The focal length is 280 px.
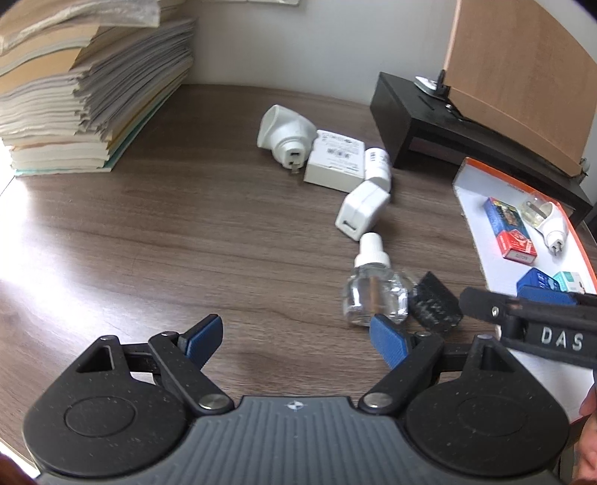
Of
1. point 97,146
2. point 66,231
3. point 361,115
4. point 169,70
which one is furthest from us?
point 361,115

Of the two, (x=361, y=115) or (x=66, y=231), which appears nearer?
(x=66, y=231)

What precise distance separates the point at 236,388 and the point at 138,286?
107 mm

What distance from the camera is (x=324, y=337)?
7.40 inches

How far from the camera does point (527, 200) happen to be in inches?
12.18

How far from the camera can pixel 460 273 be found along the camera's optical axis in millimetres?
243

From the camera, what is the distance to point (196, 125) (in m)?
0.329

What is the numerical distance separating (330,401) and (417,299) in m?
0.152

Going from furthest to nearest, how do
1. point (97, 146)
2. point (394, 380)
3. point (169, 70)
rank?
1. point (169, 70)
2. point (97, 146)
3. point (394, 380)

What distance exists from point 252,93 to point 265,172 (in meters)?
0.228

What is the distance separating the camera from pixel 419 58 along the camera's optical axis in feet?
1.207

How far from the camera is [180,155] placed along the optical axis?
0.286 meters

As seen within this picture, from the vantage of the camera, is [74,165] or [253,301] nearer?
[253,301]

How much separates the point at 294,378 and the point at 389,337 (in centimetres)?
8.3

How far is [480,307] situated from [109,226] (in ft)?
0.972

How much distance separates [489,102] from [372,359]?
395 millimetres

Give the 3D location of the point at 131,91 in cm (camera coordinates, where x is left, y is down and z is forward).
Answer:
(19.9, -19.5, 24.9)

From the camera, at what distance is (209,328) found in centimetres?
12.1

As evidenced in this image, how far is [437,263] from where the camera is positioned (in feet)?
0.804

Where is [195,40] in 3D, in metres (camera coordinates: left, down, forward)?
(0.181, -0.380, 0.361)

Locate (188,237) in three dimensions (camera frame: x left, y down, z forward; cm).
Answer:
(9.1, -1.4, 22.1)

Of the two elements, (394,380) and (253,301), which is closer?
(394,380)

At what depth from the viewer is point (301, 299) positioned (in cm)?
20.4
